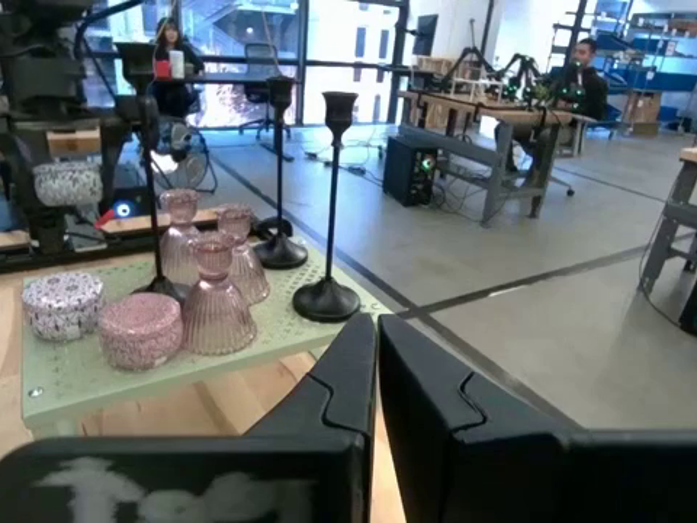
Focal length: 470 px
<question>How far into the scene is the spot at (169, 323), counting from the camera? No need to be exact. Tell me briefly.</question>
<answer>0.4 meters.</answer>
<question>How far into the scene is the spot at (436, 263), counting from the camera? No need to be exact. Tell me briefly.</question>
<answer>2.9 meters.</answer>
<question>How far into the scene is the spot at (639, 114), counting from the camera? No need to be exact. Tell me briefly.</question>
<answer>5.1 meters.</answer>
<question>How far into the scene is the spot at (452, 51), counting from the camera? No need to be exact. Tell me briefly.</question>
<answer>4.3 meters.</answer>
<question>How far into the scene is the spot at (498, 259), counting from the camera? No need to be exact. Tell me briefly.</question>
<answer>3.0 meters.</answer>
